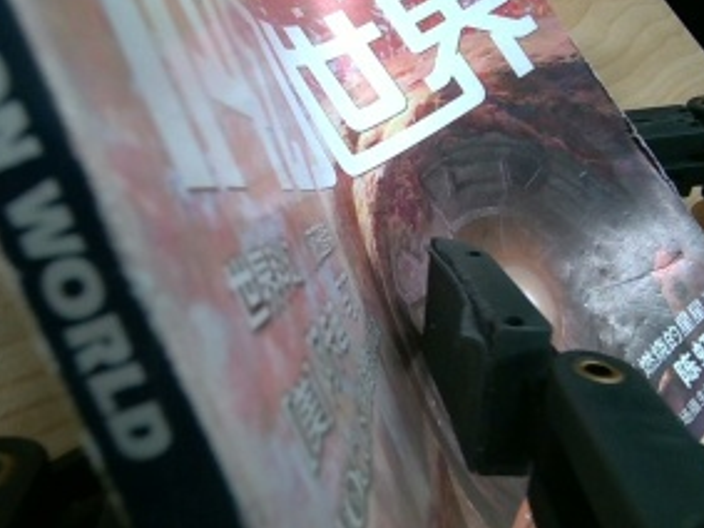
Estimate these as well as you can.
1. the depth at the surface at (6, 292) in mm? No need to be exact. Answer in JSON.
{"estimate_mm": 83}
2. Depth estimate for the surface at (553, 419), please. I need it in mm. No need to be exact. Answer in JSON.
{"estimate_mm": 70}
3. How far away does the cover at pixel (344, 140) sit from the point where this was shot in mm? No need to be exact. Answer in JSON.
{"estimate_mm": 127}
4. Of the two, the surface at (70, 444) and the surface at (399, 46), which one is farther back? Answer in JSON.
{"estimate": "surface at (399, 46)"}
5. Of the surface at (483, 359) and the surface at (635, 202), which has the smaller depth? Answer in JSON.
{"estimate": "surface at (483, 359)"}
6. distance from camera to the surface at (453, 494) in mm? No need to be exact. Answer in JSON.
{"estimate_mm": 103}
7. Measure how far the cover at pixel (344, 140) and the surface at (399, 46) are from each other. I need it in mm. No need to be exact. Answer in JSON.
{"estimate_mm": 32}
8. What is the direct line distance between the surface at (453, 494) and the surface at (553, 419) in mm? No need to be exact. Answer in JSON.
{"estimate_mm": 41}
